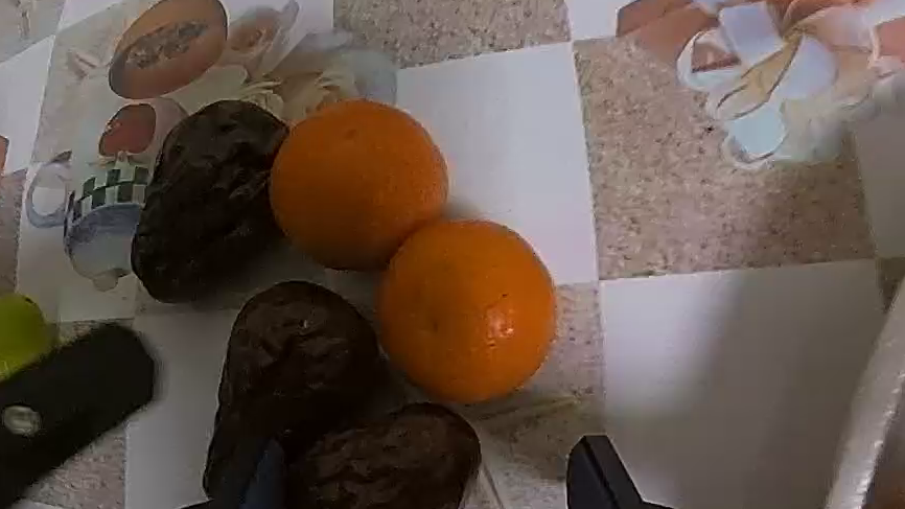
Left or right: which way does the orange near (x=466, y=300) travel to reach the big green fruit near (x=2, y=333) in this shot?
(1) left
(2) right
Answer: 1
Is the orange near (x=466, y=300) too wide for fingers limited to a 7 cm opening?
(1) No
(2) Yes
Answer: 1
